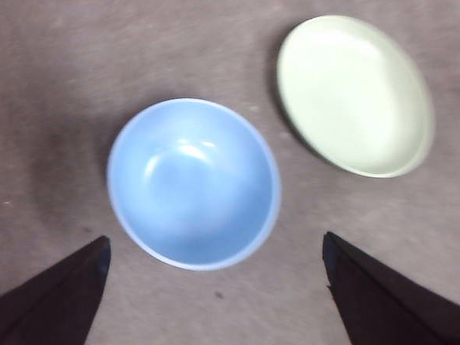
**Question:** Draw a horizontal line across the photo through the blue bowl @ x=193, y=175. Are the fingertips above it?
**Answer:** No.

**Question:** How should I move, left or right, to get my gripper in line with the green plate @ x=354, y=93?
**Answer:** Right.

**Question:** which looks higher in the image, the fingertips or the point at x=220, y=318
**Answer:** The fingertips.

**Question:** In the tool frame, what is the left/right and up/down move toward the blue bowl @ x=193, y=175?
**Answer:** 2.3 centimetres left, then 5.6 centimetres down.

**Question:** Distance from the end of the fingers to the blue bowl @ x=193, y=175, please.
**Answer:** 20.2 centimetres.

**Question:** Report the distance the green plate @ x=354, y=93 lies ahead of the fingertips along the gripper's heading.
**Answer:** 32.0 centimetres.

